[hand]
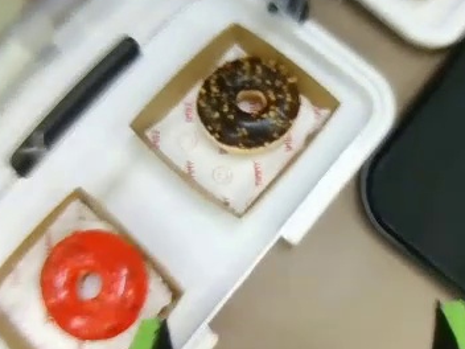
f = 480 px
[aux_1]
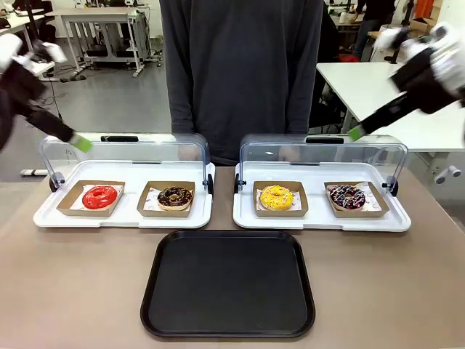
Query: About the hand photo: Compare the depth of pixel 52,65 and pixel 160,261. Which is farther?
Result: pixel 160,261
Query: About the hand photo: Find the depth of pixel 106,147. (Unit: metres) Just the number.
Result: 0.434
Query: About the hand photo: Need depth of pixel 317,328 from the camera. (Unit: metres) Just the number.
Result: 0.402
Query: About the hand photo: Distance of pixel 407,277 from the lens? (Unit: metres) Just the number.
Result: 0.414
